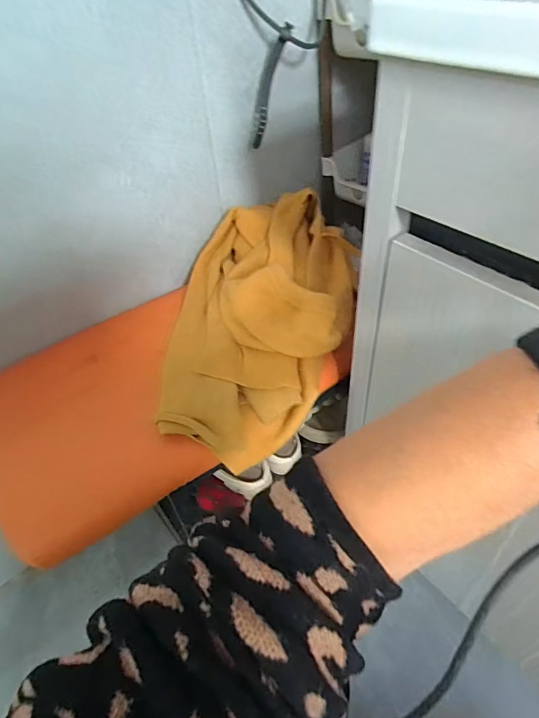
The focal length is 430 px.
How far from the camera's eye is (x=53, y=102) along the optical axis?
481mm

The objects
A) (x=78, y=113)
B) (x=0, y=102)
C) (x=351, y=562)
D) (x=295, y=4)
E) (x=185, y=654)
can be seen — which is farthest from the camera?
(x=295, y=4)

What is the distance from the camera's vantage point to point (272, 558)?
169 millimetres

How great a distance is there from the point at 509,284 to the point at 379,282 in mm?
115

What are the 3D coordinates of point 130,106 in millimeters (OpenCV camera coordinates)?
(-170, -310, 529)

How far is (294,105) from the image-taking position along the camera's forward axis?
0.676 meters

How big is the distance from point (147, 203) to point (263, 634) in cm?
57.8

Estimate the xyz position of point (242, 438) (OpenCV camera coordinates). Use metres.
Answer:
(-0.031, 0.090, 0.489)

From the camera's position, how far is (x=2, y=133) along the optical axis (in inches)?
18.64

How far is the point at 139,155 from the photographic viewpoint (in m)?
0.566

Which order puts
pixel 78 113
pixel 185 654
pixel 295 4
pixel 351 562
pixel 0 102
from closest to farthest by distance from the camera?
1. pixel 185 654
2. pixel 351 562
3. pixel 0 102
4. pixel 78 113
5. pixel 295 4

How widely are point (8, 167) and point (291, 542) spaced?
0.531m

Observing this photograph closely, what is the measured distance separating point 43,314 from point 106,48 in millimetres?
338

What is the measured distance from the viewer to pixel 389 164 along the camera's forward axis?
1.070 ft

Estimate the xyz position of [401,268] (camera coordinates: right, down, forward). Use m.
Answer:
(0.114, -0.079, 0.372)

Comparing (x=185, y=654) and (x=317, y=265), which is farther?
(x=317, y=265)

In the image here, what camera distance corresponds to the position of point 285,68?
629 mm

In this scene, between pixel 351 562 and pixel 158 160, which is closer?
pixel 351 562

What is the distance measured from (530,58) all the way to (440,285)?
159mm

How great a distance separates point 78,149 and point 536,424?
561 mm

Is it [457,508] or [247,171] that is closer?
[457,508]

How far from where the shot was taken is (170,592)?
168 mm

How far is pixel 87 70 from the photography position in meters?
0.481
